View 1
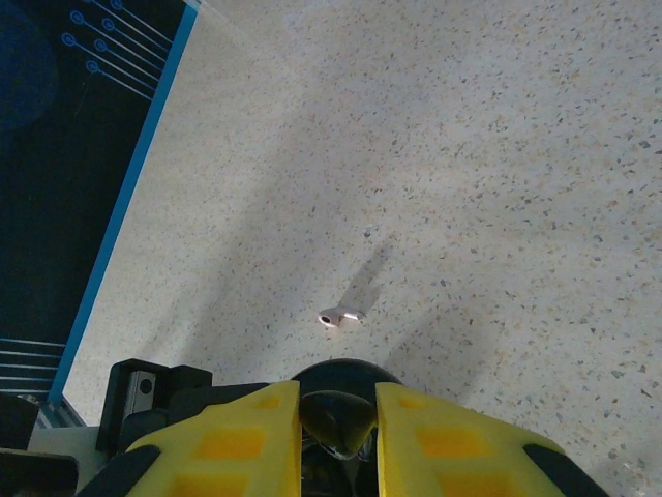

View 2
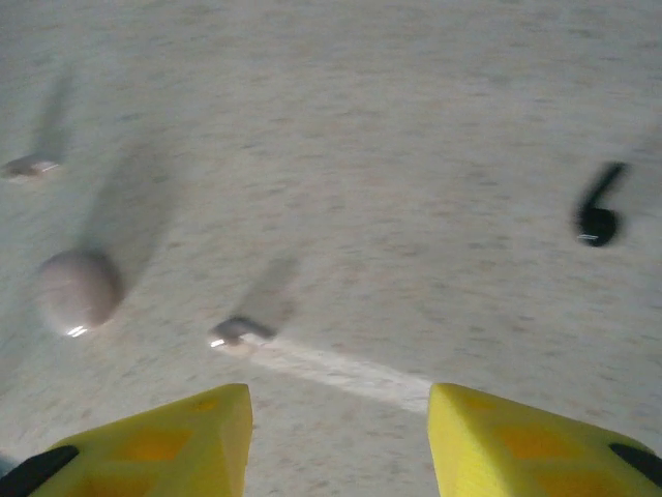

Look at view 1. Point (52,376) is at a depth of 63.0 cm.
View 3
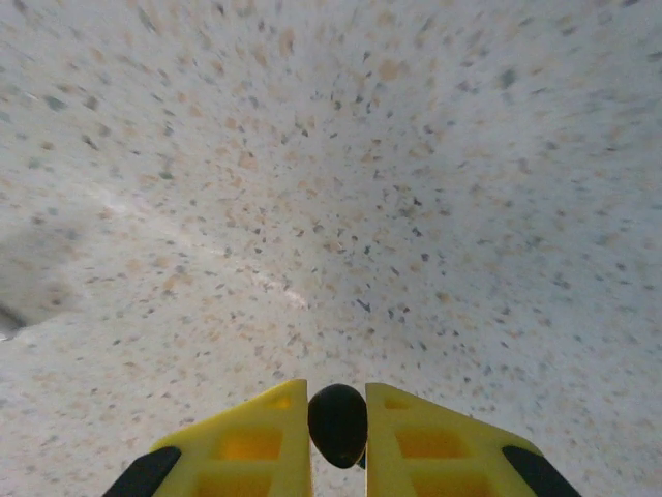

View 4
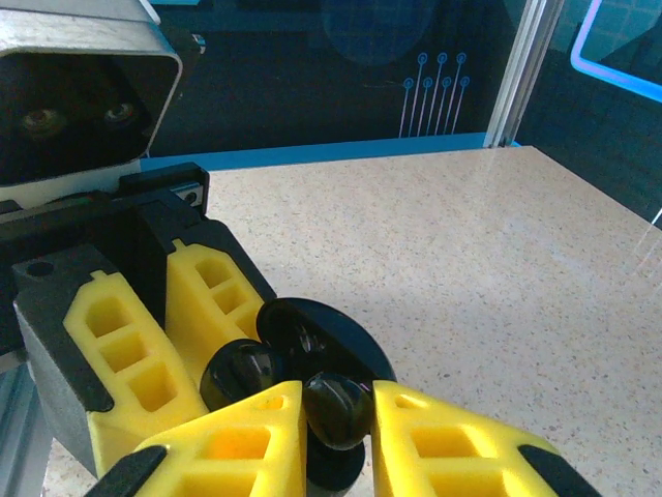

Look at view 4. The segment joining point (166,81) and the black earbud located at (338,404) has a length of 8.6 cm.
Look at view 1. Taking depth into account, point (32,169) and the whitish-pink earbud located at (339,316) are 55.8 cm apart.
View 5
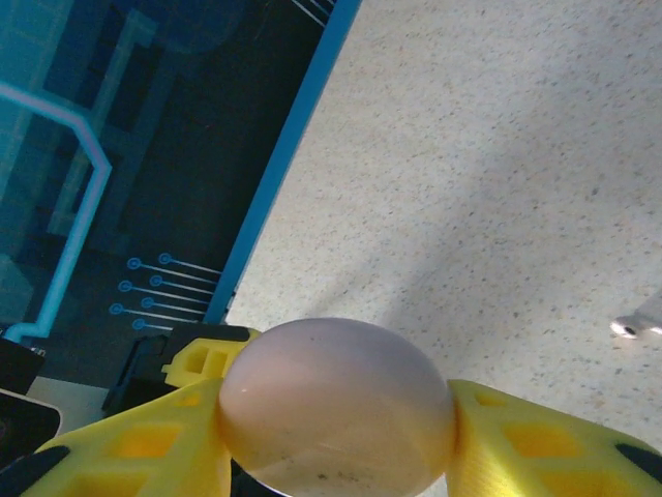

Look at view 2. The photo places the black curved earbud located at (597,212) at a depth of 16.0 cm.
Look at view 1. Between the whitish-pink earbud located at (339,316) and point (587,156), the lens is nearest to point (587,156).
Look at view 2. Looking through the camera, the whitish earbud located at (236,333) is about 21.2 cm away.
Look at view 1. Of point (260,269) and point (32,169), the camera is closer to point (260,269).
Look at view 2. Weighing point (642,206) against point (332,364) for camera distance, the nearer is point (642,206).
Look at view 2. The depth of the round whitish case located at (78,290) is 22.5 cm.
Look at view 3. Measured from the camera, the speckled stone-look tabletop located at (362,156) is 10.1 cm away.
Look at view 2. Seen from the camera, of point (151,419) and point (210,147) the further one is point (210,147).
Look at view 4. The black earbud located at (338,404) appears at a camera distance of 8.3 cm.
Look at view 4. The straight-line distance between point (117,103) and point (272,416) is 8.0 cm.
